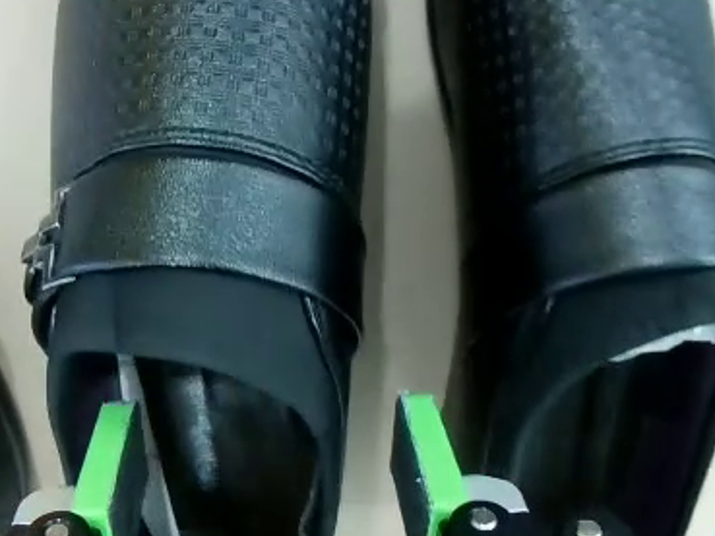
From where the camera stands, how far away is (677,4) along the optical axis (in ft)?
0.507

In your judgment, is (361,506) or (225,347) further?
(361,506)

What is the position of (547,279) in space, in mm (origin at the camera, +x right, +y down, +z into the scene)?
(40, 3, 143)

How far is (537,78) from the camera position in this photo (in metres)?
0.153

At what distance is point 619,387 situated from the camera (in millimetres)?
203

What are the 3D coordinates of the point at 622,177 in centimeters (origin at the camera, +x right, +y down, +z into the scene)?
(5.6, -1.8, 13.9)

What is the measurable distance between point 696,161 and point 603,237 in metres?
0.030

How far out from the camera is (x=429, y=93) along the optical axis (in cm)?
20.9

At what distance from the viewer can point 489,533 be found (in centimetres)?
9.7

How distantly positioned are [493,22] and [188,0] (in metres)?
0.072

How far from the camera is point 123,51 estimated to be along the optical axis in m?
0.140

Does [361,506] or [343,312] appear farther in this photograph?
[361,506]

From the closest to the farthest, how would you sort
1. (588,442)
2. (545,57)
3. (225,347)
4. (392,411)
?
1. (225,347)
2. (545,57)
3. (588,442)
4. (392,411)

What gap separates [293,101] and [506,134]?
5.1 centimetres

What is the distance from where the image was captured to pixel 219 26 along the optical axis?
138 mm

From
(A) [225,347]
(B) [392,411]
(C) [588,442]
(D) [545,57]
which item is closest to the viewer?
(A) [225,347]

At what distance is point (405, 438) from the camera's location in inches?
5.21

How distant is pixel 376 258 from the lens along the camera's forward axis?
225 mm

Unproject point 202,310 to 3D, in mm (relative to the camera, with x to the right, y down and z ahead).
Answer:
(-27, 8, 122)

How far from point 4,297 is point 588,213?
0.185m

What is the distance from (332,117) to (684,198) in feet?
0.254

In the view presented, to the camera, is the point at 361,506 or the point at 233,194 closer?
the point at 233,194
